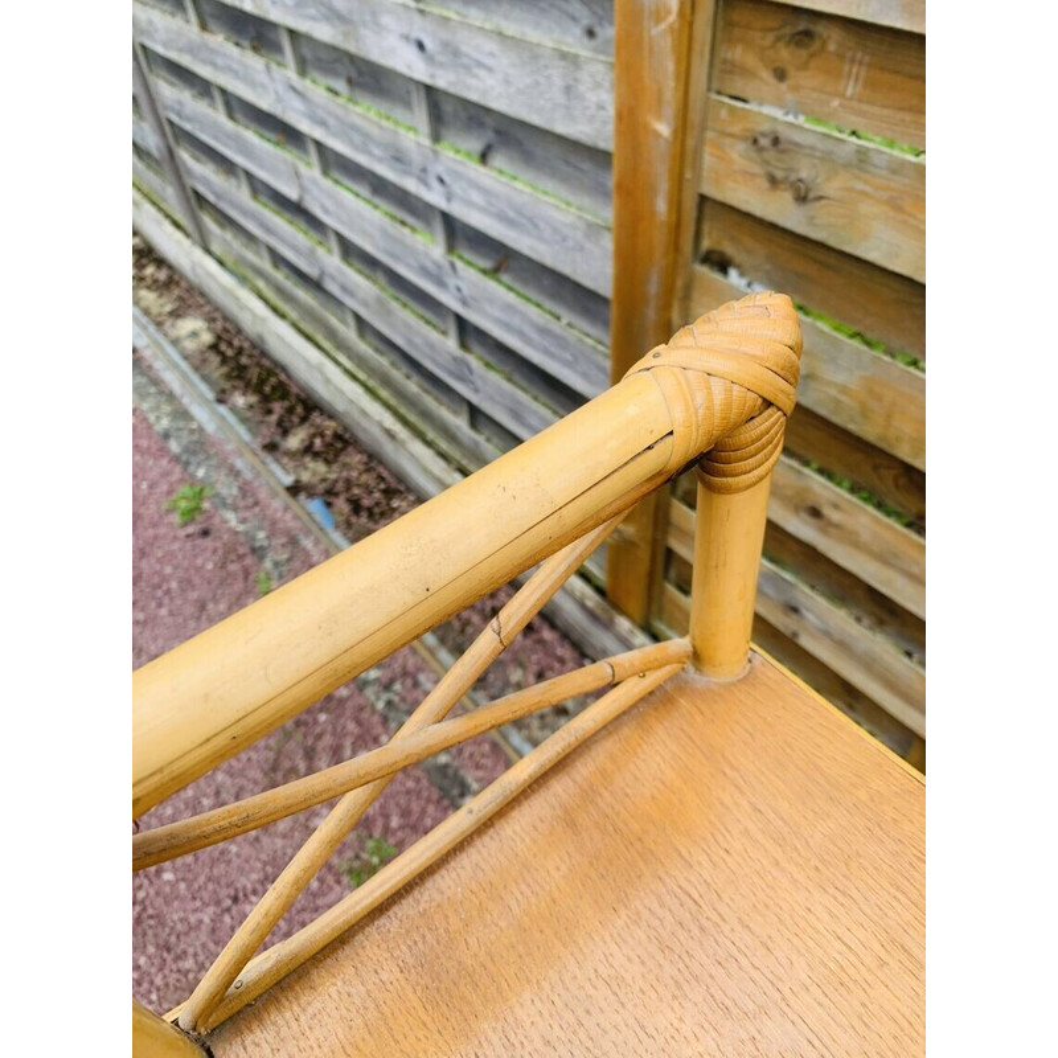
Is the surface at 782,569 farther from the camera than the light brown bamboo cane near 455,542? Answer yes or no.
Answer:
Yes.
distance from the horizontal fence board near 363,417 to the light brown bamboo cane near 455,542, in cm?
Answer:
Approximately 107.4 cm.
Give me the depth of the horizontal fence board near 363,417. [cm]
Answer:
Approximately 141.1 cm.
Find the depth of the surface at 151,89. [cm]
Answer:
Approximately 163.4 cm.
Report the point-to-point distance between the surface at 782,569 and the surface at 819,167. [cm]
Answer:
Approximately 33.3 cm.
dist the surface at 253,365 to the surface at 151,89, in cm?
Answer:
Approximately 42.0 cm.
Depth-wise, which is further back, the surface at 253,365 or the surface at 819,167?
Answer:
The surface at 253,365.
